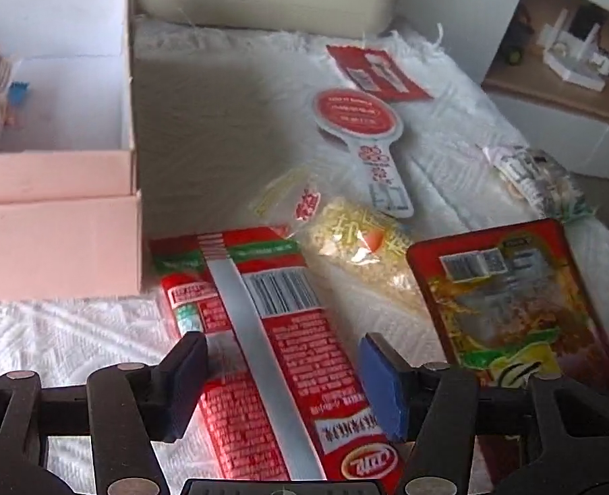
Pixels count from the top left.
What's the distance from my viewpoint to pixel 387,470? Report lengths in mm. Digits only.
154
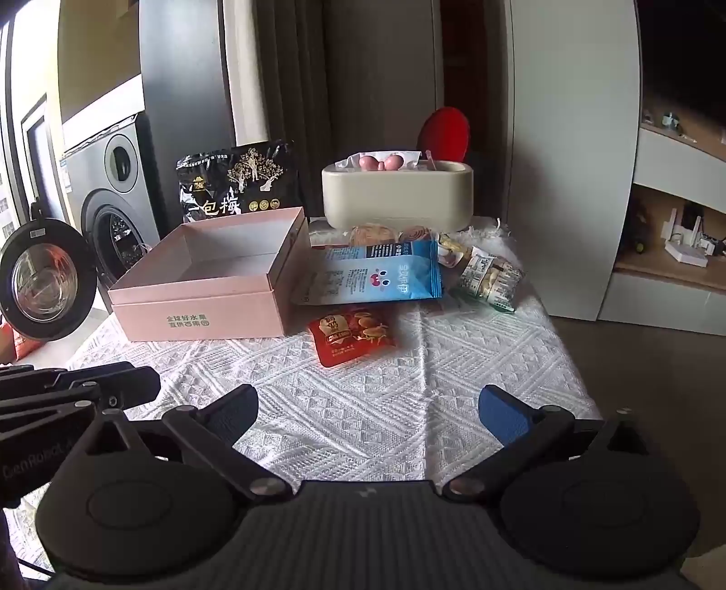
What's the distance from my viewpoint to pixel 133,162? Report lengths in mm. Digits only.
727
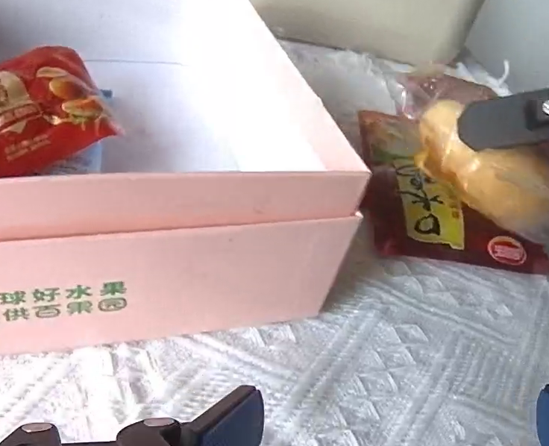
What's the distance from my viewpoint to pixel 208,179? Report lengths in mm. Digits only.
148
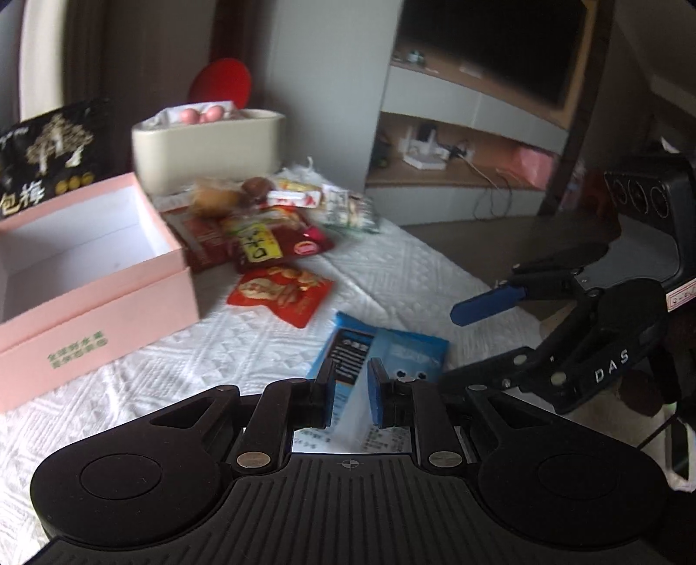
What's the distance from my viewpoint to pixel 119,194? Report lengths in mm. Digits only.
287
